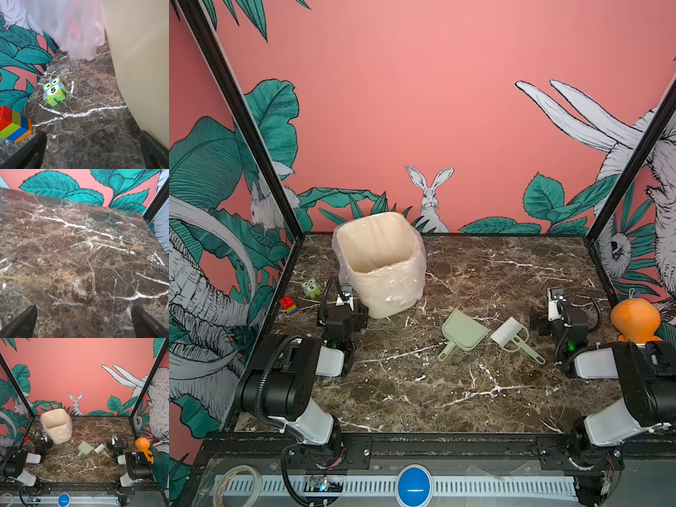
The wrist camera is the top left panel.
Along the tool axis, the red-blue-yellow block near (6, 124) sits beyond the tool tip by 54 mm.
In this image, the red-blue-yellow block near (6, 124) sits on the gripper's left.
